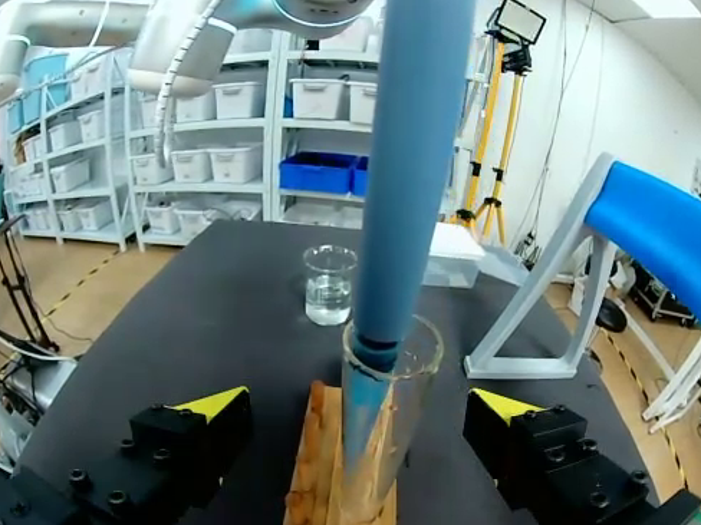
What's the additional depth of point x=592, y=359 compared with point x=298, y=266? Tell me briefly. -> by 854 millimeters
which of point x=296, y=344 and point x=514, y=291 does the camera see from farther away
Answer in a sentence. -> It would be point x=514, y=291.
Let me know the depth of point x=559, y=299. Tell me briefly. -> Approximately 1976 millimeters.
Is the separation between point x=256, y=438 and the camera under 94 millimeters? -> no
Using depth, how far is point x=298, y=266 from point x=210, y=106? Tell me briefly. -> About 1764 millimeters apart.
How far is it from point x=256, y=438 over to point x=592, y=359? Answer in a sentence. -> They're about 1978 millimeters apart.
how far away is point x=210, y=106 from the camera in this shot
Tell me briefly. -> 1652 millimeters or so.
